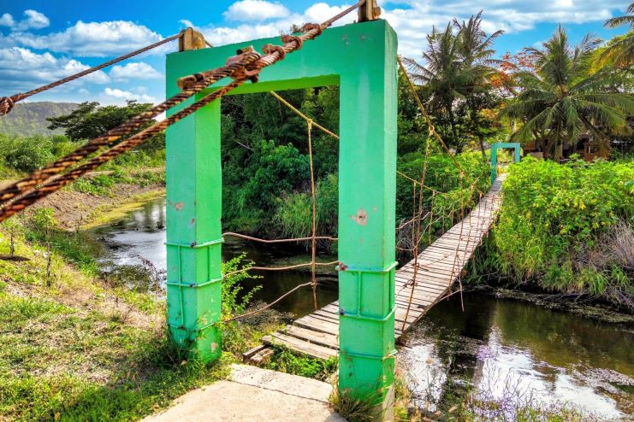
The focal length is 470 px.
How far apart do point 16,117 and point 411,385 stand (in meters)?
82.9

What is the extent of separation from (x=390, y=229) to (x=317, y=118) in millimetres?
10104

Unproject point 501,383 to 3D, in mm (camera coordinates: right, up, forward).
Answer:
(1493, -1400, 3836)

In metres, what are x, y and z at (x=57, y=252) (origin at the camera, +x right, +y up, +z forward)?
(-3.84, -0.61, 7.04)

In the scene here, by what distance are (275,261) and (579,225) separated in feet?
15.4

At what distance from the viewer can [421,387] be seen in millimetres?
3719

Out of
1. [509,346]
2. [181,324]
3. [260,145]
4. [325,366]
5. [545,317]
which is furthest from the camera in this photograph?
[260,145]

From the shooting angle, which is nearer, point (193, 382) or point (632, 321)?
point (193, 382)

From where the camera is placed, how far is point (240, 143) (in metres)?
12.3

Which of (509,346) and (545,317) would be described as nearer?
(509,346)

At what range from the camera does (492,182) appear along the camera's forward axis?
31.3 feet

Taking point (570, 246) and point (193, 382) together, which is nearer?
point (193, 382)

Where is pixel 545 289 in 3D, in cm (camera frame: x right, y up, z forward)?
(311, -106, 646)

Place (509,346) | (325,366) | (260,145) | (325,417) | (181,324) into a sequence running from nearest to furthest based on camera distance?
(325,417), (181,324), (325,366), (509,346), (260,145)

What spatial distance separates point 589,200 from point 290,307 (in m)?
4.23

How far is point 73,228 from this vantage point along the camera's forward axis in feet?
33.5

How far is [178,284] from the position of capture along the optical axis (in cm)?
240

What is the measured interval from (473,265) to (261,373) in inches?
204

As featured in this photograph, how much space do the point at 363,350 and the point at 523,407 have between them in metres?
1.71

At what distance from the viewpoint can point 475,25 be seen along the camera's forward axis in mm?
14789

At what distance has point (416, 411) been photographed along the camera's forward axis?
2.39 m

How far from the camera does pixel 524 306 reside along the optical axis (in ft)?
19.8

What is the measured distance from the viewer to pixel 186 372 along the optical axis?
232 centimetres
